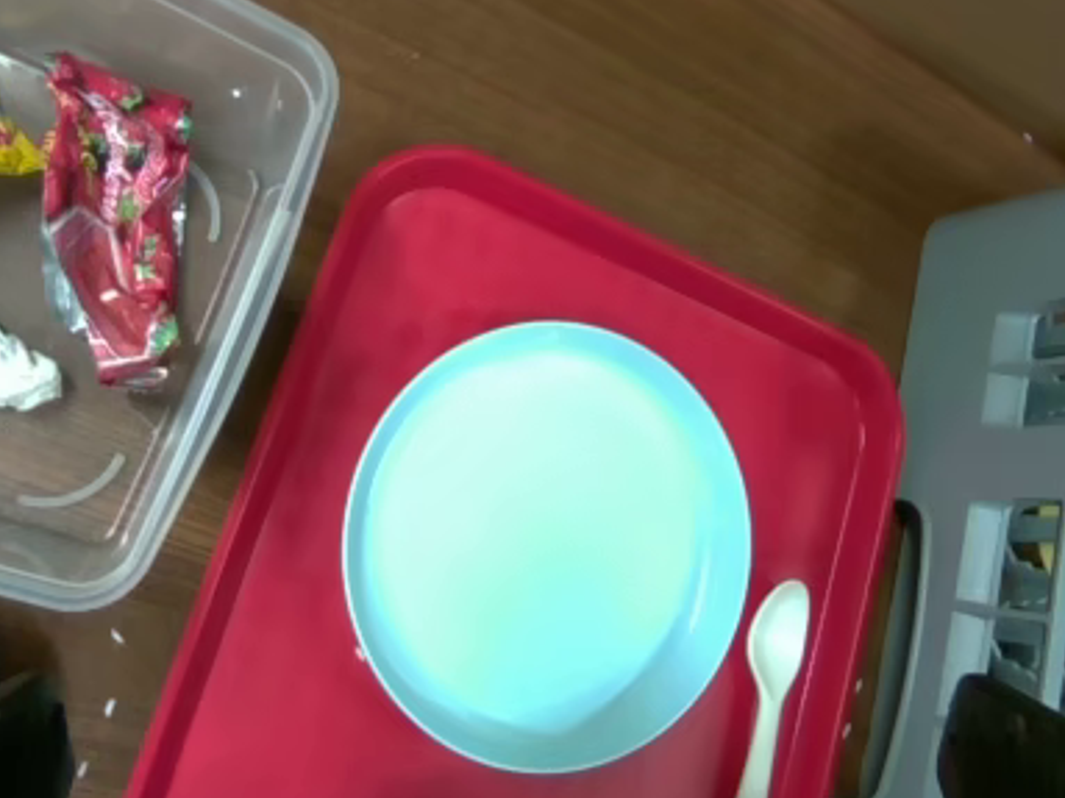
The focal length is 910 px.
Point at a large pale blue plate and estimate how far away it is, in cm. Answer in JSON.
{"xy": [546, 513], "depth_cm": 39.4}
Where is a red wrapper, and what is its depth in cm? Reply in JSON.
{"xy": [118, 140], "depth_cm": 32.9}
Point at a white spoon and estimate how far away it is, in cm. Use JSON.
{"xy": [779, 621], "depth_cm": 42.5}
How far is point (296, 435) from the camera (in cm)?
36.0
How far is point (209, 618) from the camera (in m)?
0.336
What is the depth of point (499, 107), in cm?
41.2
